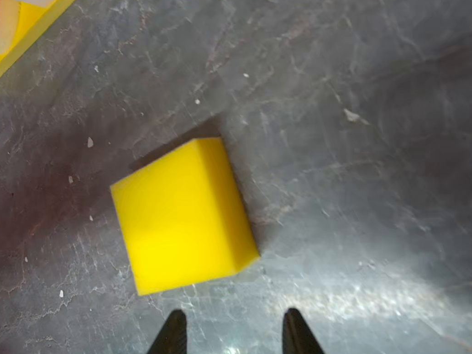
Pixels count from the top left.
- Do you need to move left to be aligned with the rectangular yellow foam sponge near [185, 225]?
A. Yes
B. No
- A. Yes
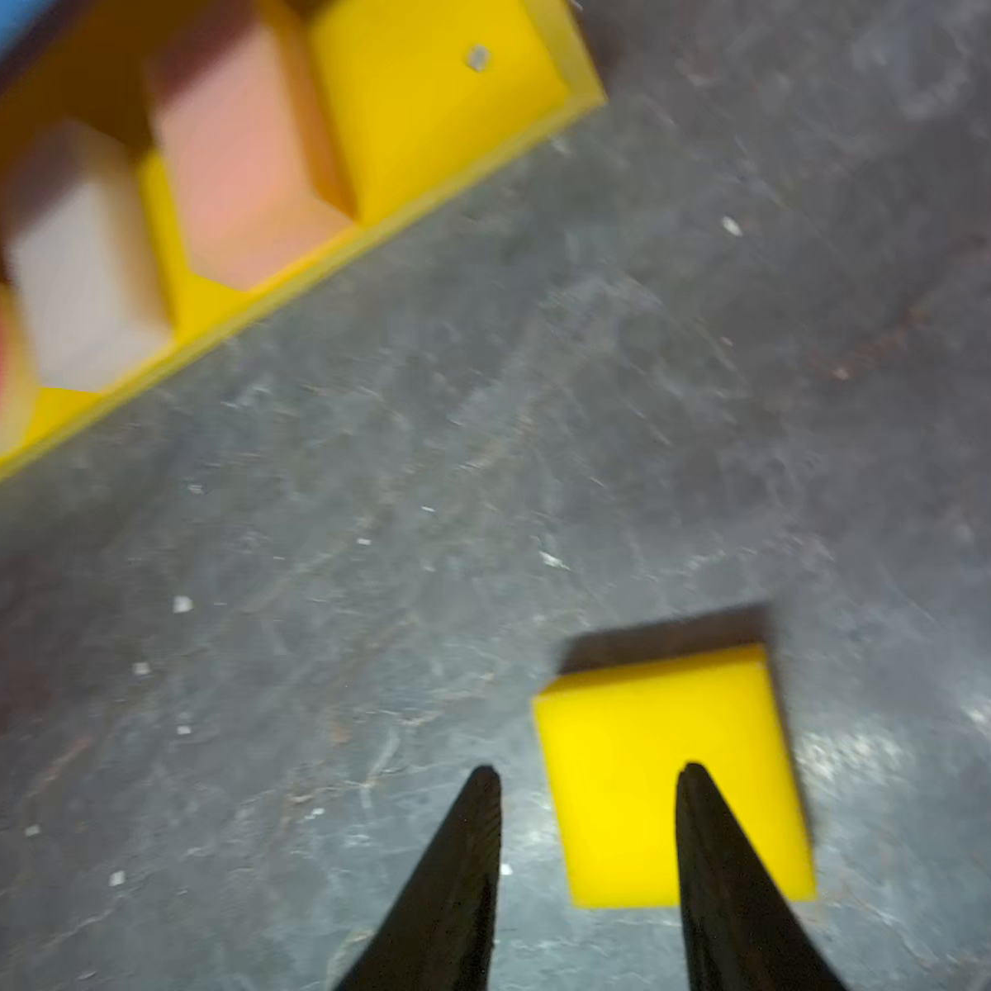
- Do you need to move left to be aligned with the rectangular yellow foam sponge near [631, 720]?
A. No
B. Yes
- A. No
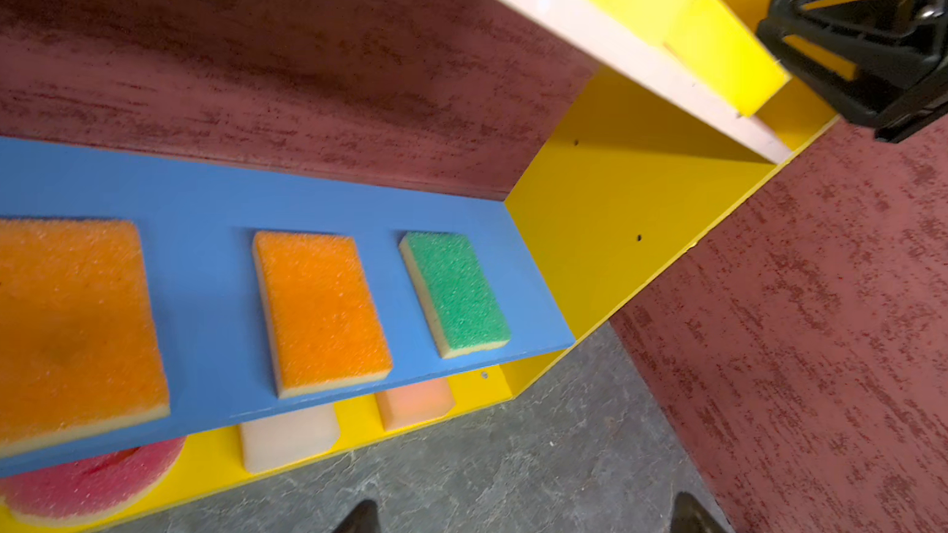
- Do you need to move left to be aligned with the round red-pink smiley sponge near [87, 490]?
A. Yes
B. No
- A. Yes
